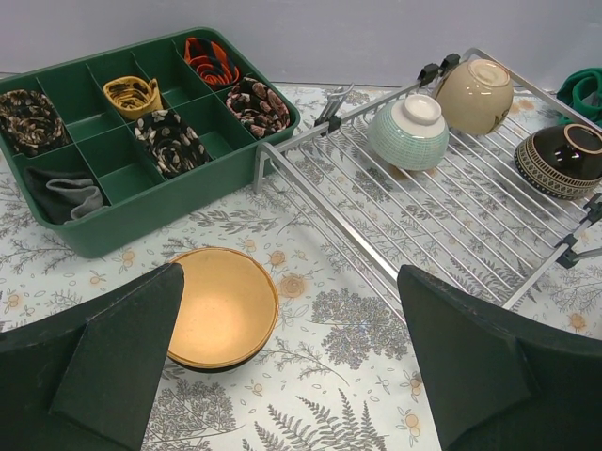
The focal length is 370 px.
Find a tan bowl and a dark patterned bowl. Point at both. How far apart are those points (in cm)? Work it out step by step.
Tan bowl: at (229, 307), depth ≈ 37.2 cm
Dark patterned bowl: at (559, 159), depth ≈ 46.7 cm
Difference in the image plane ≈ 43.9 cm
Depth difference = 46.7 - 37.2 = 9.5 cm
Straight-line distance = √(difference in the image plane² + depth difference²) = √(43.9² + 9.5²) = 44.9 cm
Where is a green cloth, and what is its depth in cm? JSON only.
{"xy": [579, 93], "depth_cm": 59.8}
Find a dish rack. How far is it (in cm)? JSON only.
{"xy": [467, 221], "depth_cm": 50.6}
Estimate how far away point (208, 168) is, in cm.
39.3
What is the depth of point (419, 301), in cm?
12.8
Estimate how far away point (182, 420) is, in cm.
33.9
